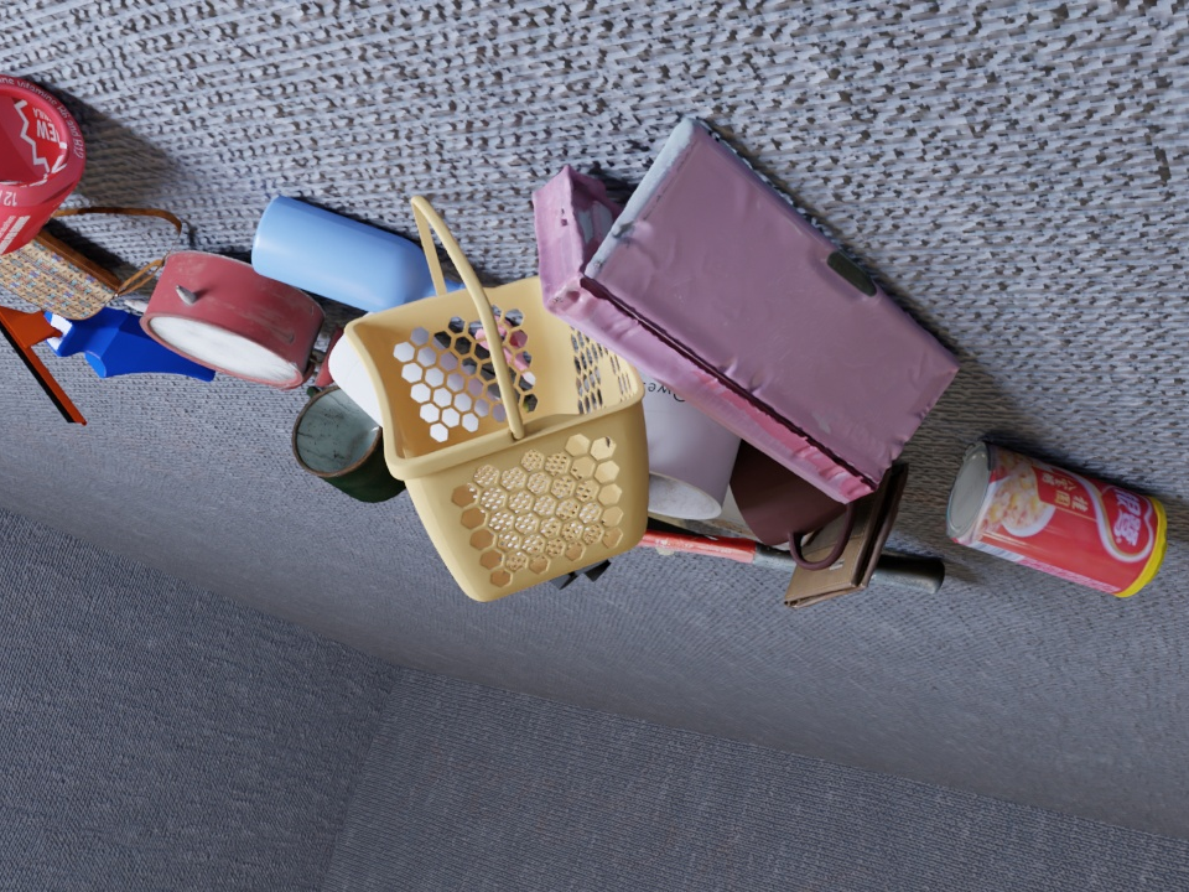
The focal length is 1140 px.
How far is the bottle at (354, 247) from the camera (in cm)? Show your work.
Endpoints: (255, 230), (434, 293)
Actual size ≈ 11.2 cm
Size in the image = sqrt((434 - 255)^2 + (293 - 230)^2) = 190 px
Distance = focal length * actual size / size in the image = 1140 * 11.2 / 190 = 67.2 cm
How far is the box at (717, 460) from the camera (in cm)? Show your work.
Endpoints: (645, 384), (838, 514)
Actual size ≈ 17.3 cm
Size in the image = sqrt((838 - 645)^2 + (514 - 384)^2) = 233 px
Distance = focal length * actual size / size in the image = 1140 * 17.3 / 233 = 84.6 cm
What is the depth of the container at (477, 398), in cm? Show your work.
Endpoints: (415, 196), (551, 579)
Actual size ≈ 21.1 cm
Size in the image = sqrt((551 - 415)^2 + (579 - 196)^2) = 406 px
Distance = focal length * actual size / size in the image = 1140 * 21.1 / 406 = 59.2 cm
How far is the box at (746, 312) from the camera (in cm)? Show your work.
Endpoints: (555, 175), (916, 431)
Actual size ≈ 22.2 cm
Size in the image = sqrt((916 - 555)^2 + (431 - 175)^2) = 443 px
Distance = focal length * actual size / size in the image = 1140 * 22.2 / 443 = 57.1 cm
